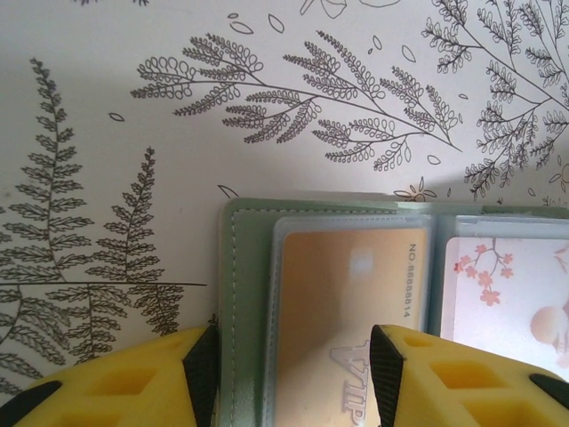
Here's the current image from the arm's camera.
Input: Does point column 524, row 149 or point column 420, row 364 sit farther from the camera?
[A] point column 524, row 149
[B] point column 420, row 364
Output: A
Input: Point column 372, row 253 closer than 9 in to the lens?
[A] Yes
[B] No
Output: A
Input: Need depth of point column 355, row 122 from the camera.
[A] 6.3 in
[B] 9.2 in
[C] 2.9 in
[D] 4.3 in
Output: D
Input: how far is point column 420, row 364 from point column 309, row 296 in real life
[A] 1.0 in
[B] 2.1 in
[C] 3.0 in
[D] 1.4 in
Output: D
